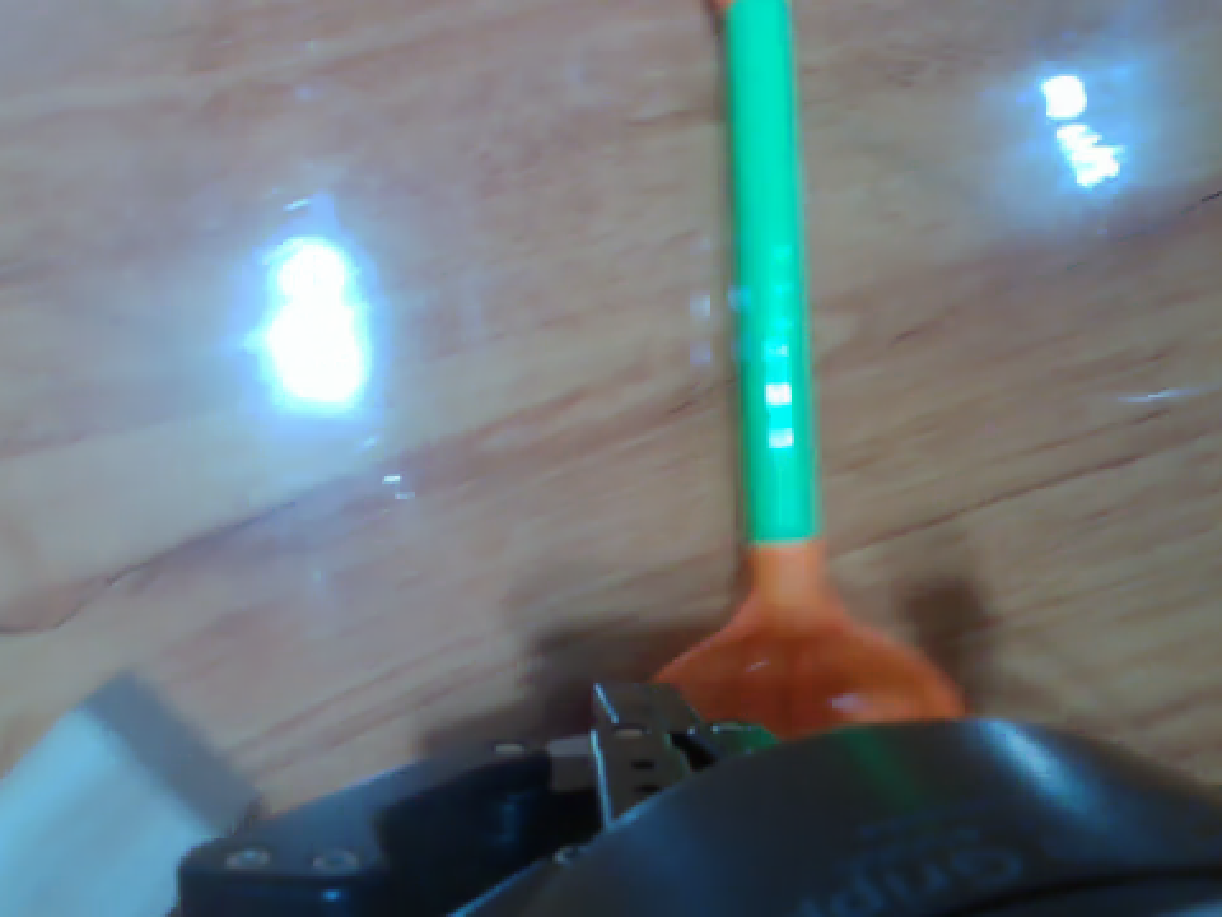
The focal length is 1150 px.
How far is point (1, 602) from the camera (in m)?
0.371
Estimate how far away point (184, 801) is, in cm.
31.5
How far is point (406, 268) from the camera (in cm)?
37.6
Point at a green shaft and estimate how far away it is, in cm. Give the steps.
Position in the image: (767, 143)
Edge pixels: (736, 272), (804, 269)
Size in pixels = √((804 − 736)² + (272 − 269)²) = 68 px
True size ≈ 2.0 cm
Distance from the camera = focal length × true size ÷ size in pixels = 1150 × 2.0 ÷ 68 = 33.8 cm
